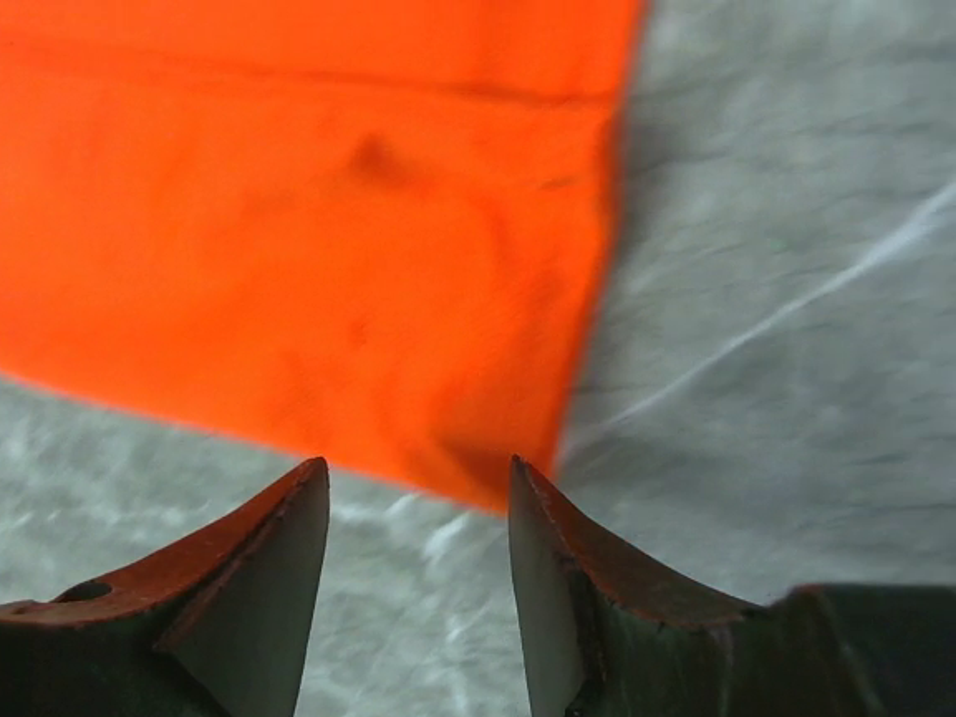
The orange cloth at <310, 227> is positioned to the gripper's left.
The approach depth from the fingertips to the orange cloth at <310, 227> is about 5.5 cm.
